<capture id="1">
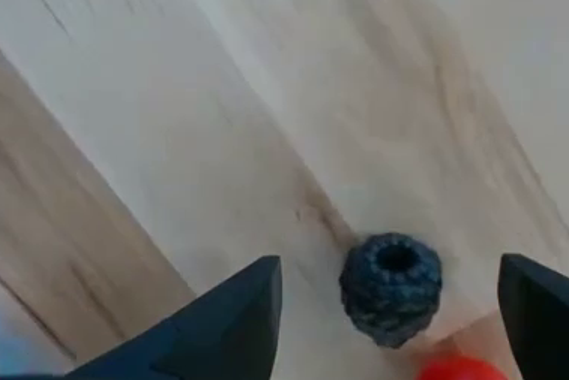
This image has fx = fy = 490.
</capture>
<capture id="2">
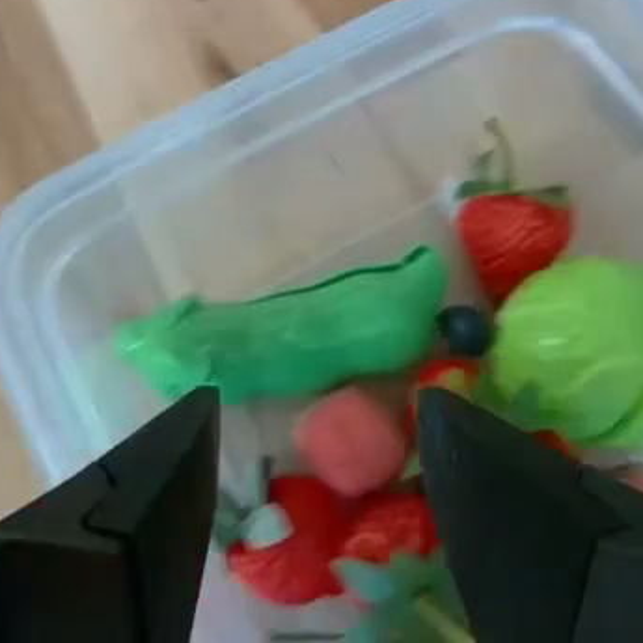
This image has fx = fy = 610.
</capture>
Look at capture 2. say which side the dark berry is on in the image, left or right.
right
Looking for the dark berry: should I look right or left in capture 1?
right
